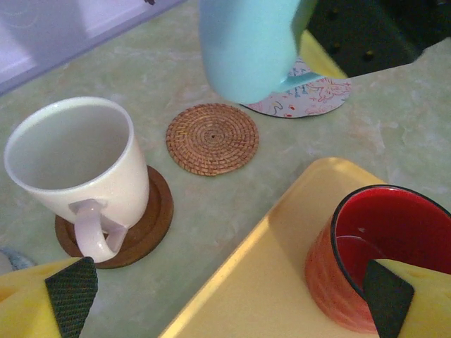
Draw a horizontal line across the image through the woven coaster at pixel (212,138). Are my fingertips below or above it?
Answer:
In the image, the fingertips are below the woven coaster at pixel (212,138).
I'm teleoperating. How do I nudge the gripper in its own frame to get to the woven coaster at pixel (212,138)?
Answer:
You'd move 2.1 cm left, 5.3 cm down and 22.8 cm forward.
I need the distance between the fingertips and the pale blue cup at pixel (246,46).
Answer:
Close to 12.8 cm.
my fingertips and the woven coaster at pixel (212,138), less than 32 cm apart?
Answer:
Yes
